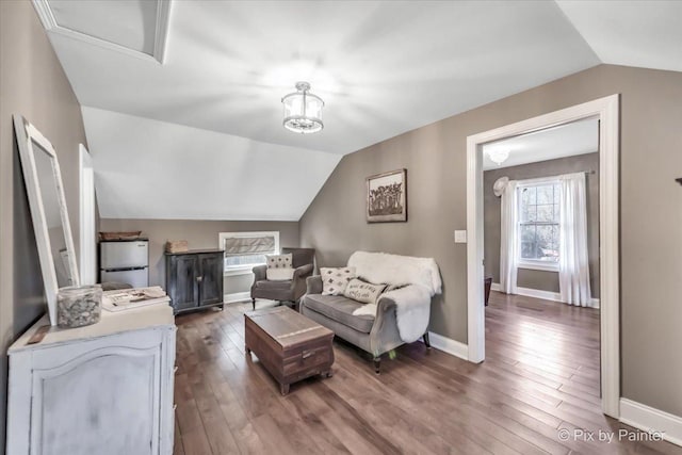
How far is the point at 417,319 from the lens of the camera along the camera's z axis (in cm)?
271

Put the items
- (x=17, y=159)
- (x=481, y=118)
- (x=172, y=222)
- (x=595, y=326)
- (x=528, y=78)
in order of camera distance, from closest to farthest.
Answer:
(x=17, y=159), (x=528, y=78), (x=481, y=118), (x=595, y=326), (x=172, y=222)

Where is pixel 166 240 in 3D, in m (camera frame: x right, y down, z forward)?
(-2.71, 0.20, 4.33)

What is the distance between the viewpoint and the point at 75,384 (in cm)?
114

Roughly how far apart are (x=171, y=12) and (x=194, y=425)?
8.00ft

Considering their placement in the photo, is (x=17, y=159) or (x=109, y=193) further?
(x=109, y=193)

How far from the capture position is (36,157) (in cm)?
131

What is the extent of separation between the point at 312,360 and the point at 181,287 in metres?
2.73

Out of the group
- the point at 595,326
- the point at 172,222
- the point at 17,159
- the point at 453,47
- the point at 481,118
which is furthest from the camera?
the point at 172,222

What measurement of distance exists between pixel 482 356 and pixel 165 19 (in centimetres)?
349

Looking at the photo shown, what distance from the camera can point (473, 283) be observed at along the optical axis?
2670 millimetres

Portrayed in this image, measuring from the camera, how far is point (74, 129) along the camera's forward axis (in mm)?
2326

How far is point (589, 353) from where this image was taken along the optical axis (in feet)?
9.21

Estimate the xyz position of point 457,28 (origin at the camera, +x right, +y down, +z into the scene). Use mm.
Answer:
(654, -1118, 1562)

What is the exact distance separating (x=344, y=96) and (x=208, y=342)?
2.96m

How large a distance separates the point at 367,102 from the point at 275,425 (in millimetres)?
2637

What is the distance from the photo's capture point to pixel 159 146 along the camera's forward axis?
327 centimetres

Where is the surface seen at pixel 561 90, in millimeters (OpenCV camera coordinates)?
(1674, -1046, 2119)

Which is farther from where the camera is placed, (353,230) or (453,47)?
(353,230)

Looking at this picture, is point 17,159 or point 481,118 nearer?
point 17,159

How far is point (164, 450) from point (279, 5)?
88.1 inches

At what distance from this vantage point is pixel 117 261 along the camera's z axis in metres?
3.62

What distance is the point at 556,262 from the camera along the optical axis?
4.79 meters
